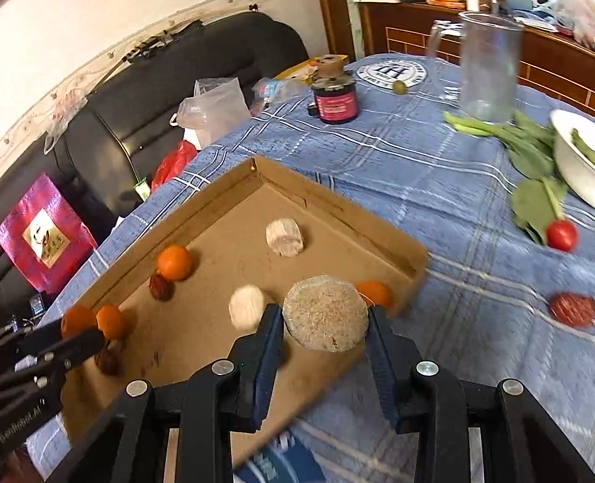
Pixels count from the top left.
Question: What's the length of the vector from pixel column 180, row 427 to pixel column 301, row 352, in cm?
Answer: 14.5

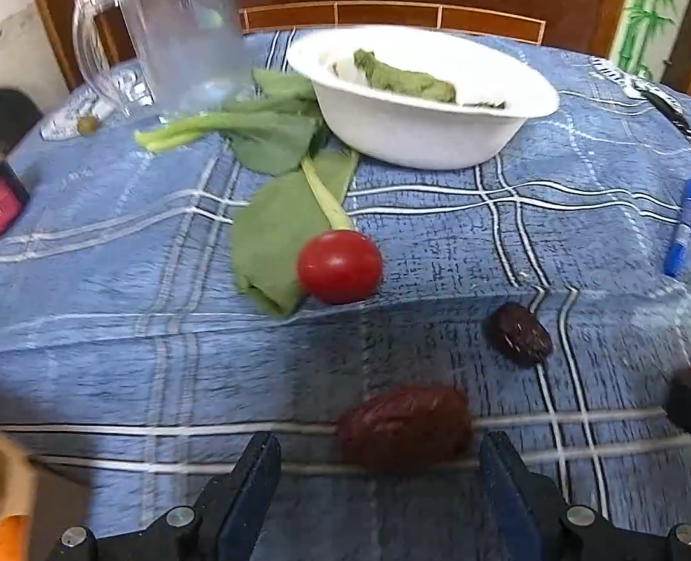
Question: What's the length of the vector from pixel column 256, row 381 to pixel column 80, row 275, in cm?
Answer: 13.4

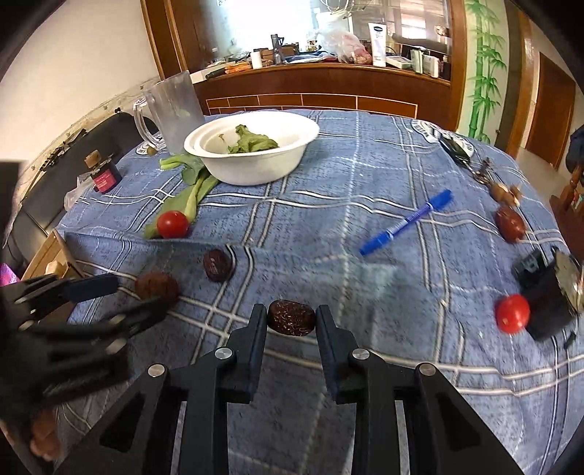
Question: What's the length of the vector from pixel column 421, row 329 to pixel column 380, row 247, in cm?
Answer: 7.1

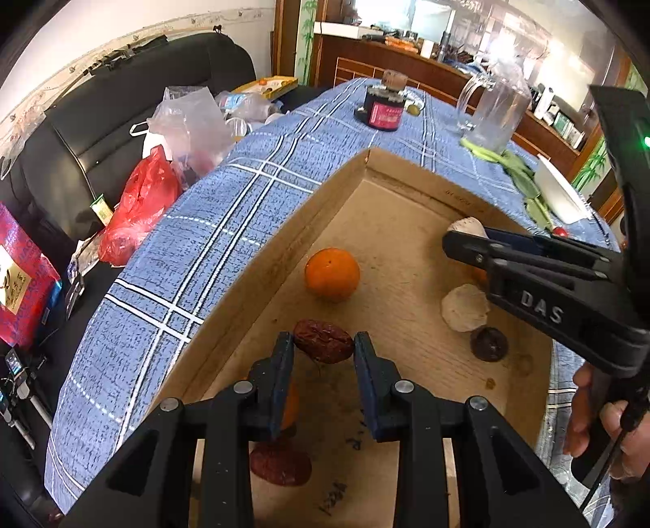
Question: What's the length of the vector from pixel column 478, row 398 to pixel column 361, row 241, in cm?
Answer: 14.6

